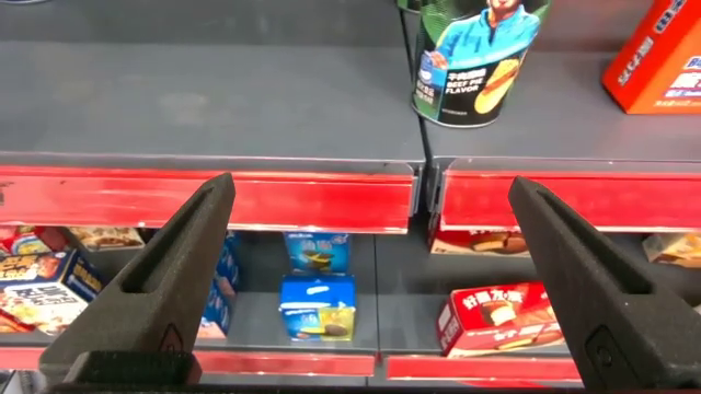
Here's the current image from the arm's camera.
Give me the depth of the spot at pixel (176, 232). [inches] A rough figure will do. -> 4 in
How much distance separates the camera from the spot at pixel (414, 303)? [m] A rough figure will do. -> 0.58 m
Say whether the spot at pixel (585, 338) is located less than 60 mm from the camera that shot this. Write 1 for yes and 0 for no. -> 0
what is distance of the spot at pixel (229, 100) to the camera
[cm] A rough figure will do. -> 26 cm
